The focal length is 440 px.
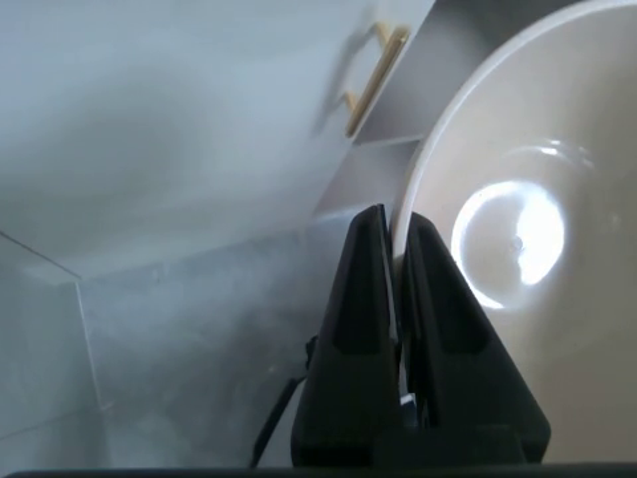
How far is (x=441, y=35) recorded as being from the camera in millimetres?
680

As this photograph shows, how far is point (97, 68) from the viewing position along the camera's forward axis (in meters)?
0.260

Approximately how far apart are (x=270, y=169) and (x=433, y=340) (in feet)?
1.447

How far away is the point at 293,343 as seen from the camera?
3.000ft

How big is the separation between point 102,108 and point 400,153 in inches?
27.72

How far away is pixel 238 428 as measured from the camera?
865 mm

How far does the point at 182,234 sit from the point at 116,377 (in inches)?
14.06

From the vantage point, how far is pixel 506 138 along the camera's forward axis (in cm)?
14.9

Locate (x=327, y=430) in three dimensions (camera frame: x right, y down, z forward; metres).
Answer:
(0.001, 0.029, 0.065)

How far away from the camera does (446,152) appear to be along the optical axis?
0.439 ft

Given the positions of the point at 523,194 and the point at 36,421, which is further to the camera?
the point at 36,421

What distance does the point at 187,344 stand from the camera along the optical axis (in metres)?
0.869

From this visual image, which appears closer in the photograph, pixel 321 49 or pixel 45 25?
pixel 45 25

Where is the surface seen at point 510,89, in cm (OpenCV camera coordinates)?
(6.0, -4.7, 13.0)

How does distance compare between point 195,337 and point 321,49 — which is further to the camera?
point 195,337

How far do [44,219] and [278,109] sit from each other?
273 millimetres

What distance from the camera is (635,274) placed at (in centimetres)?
15.8
